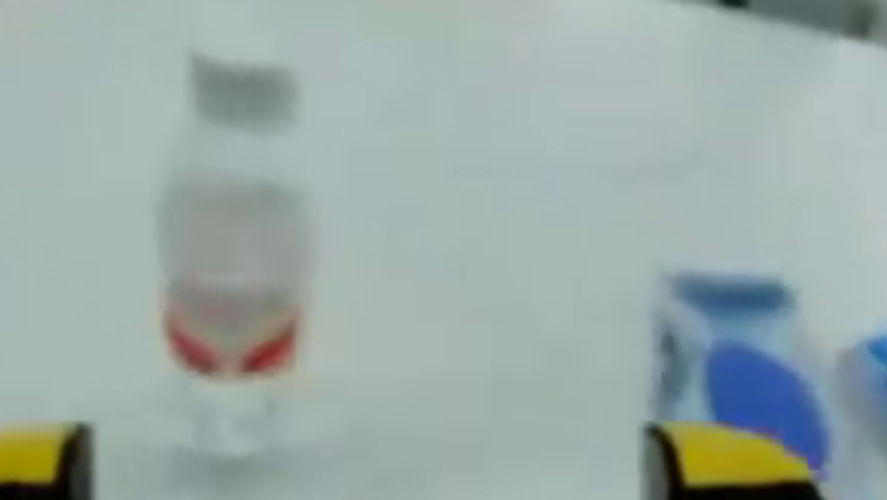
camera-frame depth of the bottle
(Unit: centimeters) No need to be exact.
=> approx. 19 cm
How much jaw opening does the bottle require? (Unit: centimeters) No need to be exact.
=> approx. 5 cm
